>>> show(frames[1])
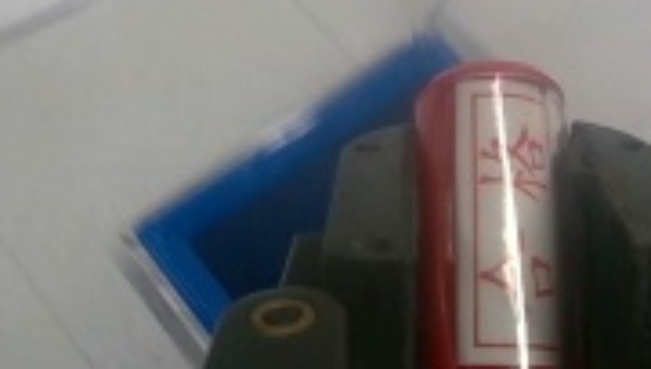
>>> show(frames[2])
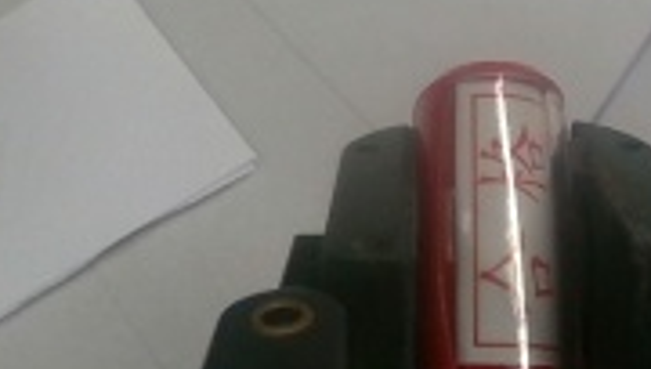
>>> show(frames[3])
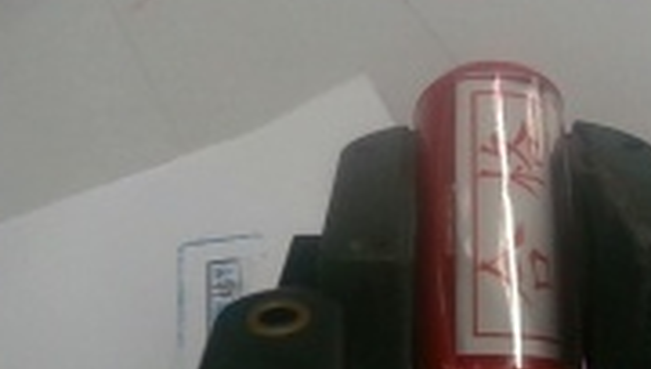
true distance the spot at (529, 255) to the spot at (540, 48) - 18 cm
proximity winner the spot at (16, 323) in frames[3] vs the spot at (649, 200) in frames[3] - the spot at (649, 200) in frames[3]
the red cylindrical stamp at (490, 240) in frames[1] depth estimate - 9 cm
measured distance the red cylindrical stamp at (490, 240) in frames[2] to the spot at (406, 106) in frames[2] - 17 cm
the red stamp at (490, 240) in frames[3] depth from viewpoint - 9 cm
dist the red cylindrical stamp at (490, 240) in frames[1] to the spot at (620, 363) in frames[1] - 2 cm
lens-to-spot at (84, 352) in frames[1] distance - 18 cm
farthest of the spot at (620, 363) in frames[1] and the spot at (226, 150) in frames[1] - the spot at (226, 150) in frames[1]
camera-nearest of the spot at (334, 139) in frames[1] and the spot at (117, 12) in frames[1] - the spot at (334, 139) in frames[1]
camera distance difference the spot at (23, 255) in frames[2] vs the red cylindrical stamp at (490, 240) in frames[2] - 14 cm
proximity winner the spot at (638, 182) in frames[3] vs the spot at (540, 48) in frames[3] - the spot at (638, 182) in frames[3]
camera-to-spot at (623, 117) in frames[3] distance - 24 cm
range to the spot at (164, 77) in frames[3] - 26 cm
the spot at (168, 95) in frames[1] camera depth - 20 cm
